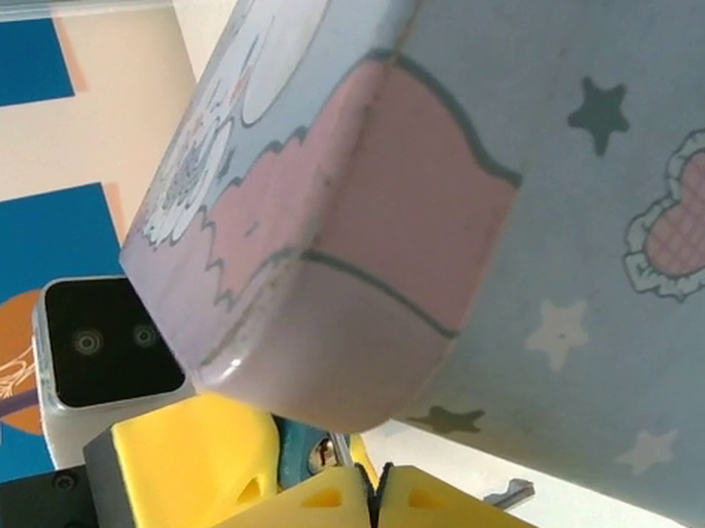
1. Is the surface at (599,284) nearer the camera than the surface at (410,488), or is it the reverse?
surface at (599,284)
2. Which has the larger distance to the camera, the surface at (75,397) or the surface at (551,497)?
surface at (551,497)
3. Find the distance between the surface at (702,416) and the camera. I need it in mm. Just the number.
70
4. If I'm looking through this camera, how far away is the surface at (678,135) in mm? Just the number.
62
5. What's the depth of the surface at (394,213) in this frame in mm? Just the number.
49
